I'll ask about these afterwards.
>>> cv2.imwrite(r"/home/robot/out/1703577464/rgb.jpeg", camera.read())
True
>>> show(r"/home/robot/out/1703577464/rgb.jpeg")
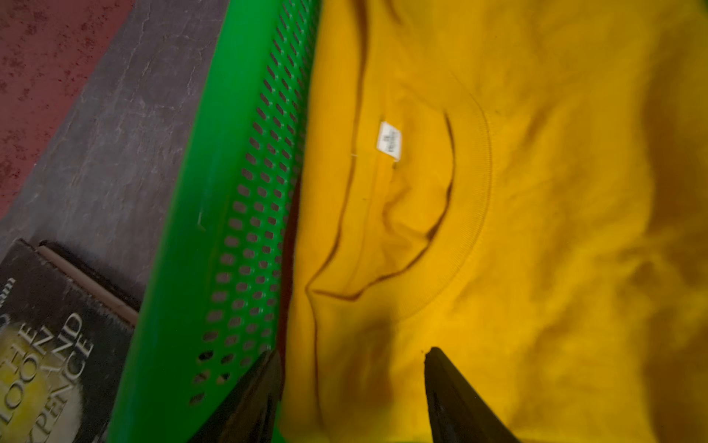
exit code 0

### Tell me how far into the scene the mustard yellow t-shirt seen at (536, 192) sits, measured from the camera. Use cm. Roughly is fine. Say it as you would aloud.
twelve centimetres

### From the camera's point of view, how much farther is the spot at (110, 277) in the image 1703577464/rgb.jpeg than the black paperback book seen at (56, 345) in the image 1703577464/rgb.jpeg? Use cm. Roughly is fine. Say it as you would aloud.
three centimetres

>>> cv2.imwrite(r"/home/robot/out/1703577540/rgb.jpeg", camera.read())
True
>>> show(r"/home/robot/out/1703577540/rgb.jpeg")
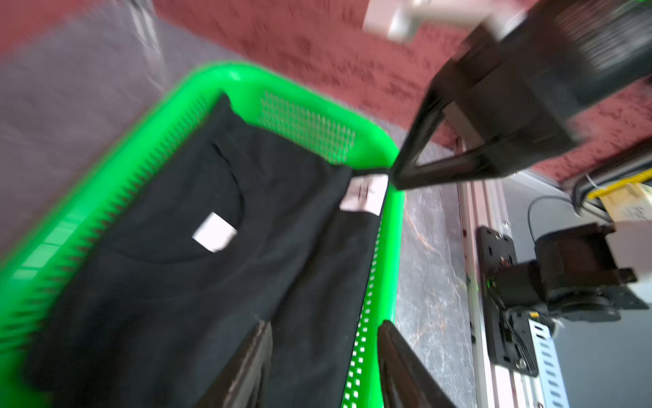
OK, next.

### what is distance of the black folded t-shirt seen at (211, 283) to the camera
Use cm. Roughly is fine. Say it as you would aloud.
twenty-one centimetres

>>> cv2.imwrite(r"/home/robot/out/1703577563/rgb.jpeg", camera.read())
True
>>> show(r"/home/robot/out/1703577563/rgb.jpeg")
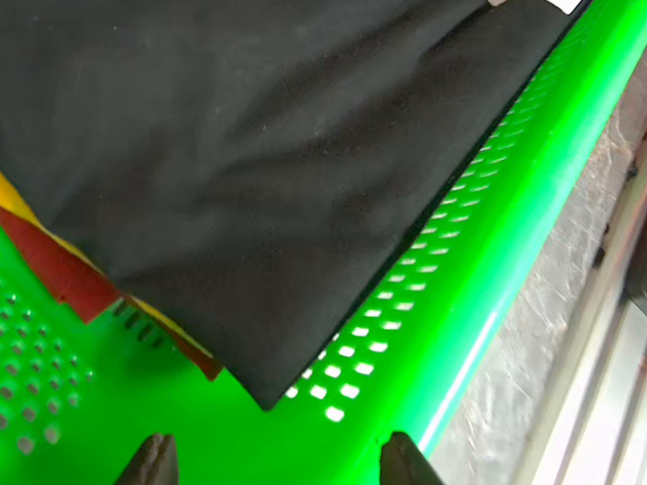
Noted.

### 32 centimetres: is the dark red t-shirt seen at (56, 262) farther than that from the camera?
no

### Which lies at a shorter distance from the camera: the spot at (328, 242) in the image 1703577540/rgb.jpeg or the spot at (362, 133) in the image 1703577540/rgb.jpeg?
the spot at (328, 242) in the image 1703577540/rgb.jpeg

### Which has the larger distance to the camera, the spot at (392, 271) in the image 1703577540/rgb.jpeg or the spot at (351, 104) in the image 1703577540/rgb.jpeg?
the spot at (351, 104) in the image 1703577540/rgb.jpeg

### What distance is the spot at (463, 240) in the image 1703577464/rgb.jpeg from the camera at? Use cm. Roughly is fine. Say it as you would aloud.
twelve centimetres

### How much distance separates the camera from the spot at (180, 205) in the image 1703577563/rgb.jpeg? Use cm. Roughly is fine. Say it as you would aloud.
fifteen centimetres

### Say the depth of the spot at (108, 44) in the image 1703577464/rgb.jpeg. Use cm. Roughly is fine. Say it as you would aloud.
twenty-eight centimetres

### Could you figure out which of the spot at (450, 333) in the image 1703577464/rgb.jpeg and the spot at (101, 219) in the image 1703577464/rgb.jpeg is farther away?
the spot at (101, 219) in the image 1703577464/rgb.jpeg

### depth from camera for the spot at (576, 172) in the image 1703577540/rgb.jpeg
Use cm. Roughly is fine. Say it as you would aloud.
fifty-two centimetres

